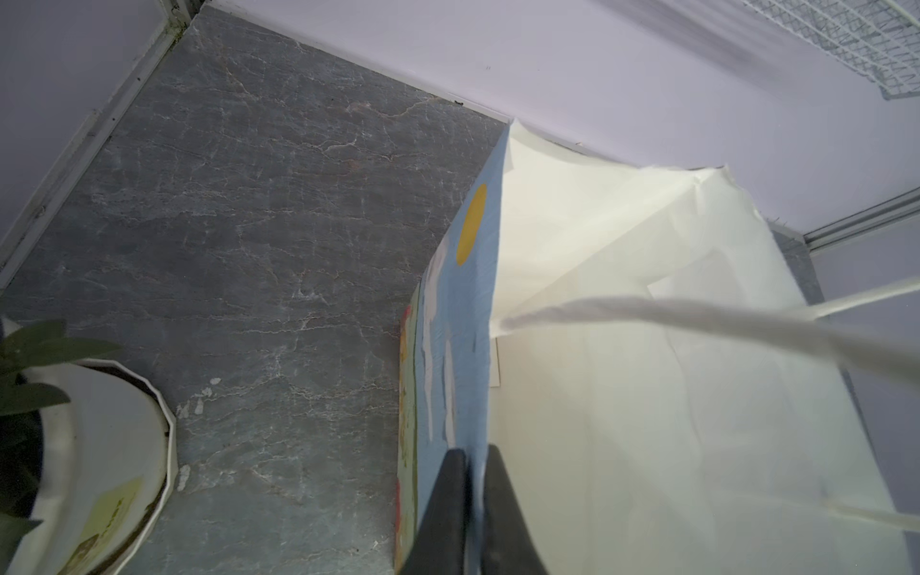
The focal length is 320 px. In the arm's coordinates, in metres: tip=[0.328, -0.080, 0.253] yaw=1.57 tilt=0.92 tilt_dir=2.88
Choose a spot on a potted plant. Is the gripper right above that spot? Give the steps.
Potted plant: pixel (87, 424)
Going straight down, the gripper lands at: (376, 446)
Error right in the image: about -0.153 m
Error up in the image: about 0.014 m
Image right, in the arm's axes = (cos(yaw), sin(yaw)) = (cos(1.57), sin(1.57)) = (0.001, 1.000)
Image up, in the arm's axes = (-sin(yaw), cos(yaw)) = (-1.000, 0.001)
Move = error right * image right + error up * image up = -0.153 * (0.001, 1.000) + 0.014 * (-1.000, 0.001) = (-0.014, -0.153) m
Goal = tip + move = (0.328, -0.080) + (-0.014, -0.153) = (0.314, -0.233) m
Length of the move = sqrt((-0.014)^2 + (-0.153)^2) = 0.154 m
Lined up (within 0.02 m)? 0.154 >= 0.02, so no
